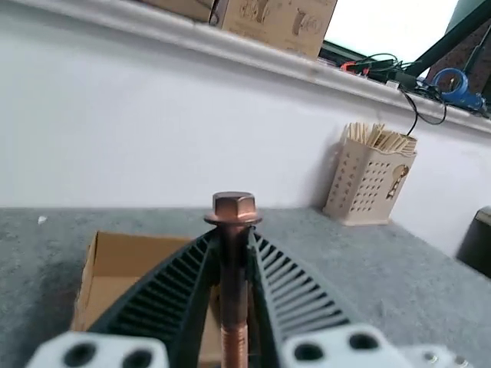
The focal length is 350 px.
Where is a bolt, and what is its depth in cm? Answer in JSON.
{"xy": [232, 219], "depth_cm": 12.3}
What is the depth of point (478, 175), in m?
0.967
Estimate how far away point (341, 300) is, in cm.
8.9
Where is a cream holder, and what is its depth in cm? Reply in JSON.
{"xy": [369, 184], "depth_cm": 63.8}
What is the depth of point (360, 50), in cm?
116.1
